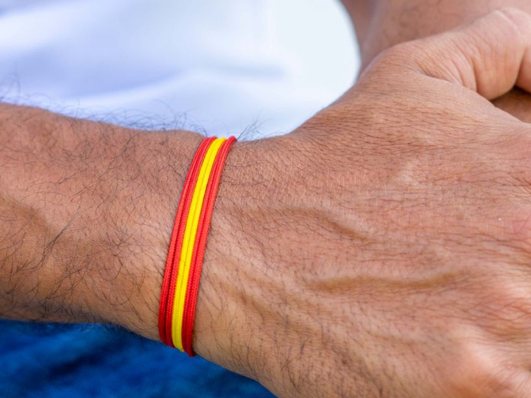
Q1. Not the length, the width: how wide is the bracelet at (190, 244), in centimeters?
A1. About 1.0 centimeters

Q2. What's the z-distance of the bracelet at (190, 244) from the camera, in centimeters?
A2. About 34.8 centimeters

